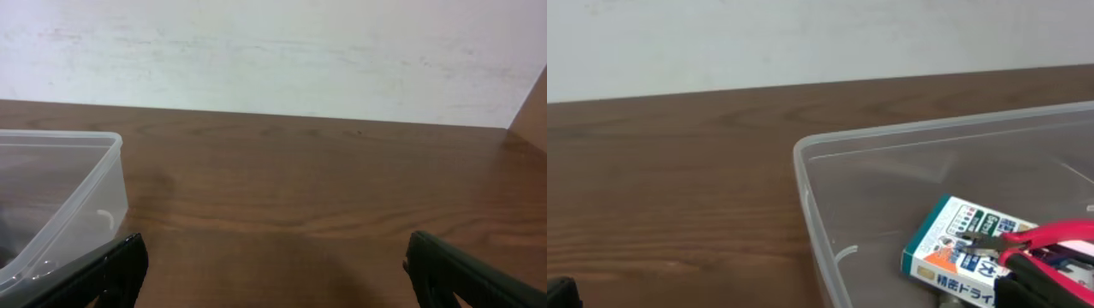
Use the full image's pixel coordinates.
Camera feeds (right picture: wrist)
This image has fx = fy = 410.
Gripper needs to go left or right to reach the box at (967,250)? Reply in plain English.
In this image, the box at (967,250) sits on the gripper's right.
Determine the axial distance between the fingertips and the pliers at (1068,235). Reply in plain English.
The forward distance from the fingertips along the gripper's axis to the pliers at (1068,235) is 15.0 cm.
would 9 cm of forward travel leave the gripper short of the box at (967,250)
Yes.
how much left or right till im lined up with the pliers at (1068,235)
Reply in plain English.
The lateral shift required before the jaws line up with the pliers at (1068,235) is 18.2 cm right.
